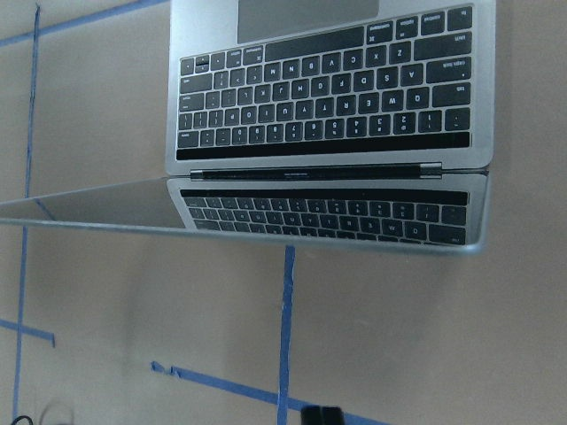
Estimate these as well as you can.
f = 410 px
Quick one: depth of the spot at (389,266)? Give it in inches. Depth: 12.9 in.
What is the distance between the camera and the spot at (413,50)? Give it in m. Somewhere near 0.316 m.
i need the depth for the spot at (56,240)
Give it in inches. It's roughly 20.4 in from the lens.
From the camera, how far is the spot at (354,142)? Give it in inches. About 13.1 in from the camera.
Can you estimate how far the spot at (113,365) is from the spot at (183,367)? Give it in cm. Roughly 10.2 cm.
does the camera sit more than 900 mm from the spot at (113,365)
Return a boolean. False
